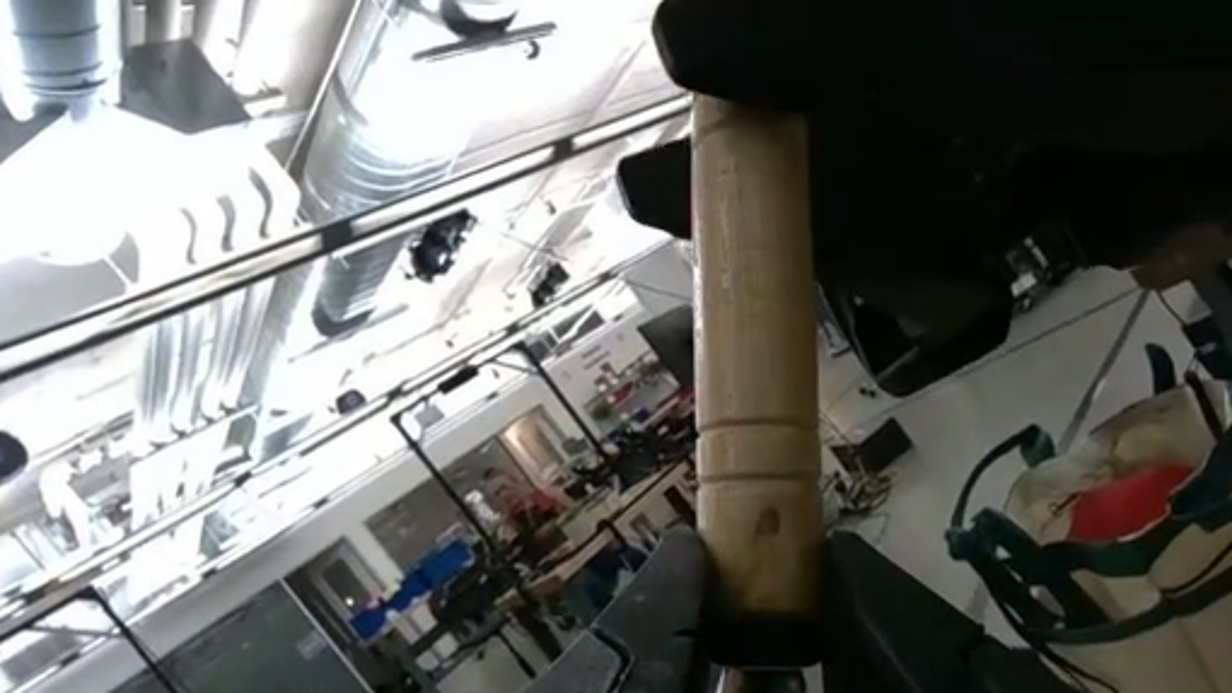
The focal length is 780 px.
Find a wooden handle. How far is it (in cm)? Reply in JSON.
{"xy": [759, 445], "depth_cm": 9.7}
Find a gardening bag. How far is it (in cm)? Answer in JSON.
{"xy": [1163, 614], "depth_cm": 39.0}
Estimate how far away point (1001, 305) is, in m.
0.163
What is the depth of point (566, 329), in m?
4.966
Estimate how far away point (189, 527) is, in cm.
450.2
